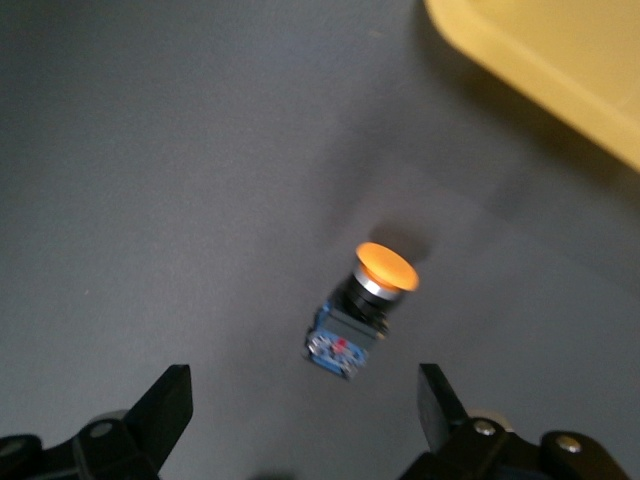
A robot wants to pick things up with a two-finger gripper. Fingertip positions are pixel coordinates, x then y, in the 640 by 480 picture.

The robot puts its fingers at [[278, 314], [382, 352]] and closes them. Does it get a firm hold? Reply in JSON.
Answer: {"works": true}

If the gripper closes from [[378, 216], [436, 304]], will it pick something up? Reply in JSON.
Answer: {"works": false, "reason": "slips"}

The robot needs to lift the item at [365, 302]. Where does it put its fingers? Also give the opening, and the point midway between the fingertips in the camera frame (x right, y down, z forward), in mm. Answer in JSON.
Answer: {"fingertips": [[317, 275], [394, 320]], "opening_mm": 55, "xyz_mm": [20, 34, 233]}

